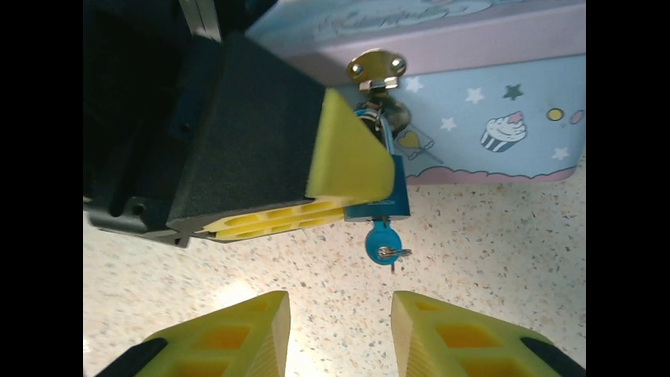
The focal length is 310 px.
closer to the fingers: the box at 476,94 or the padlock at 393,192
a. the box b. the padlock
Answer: b
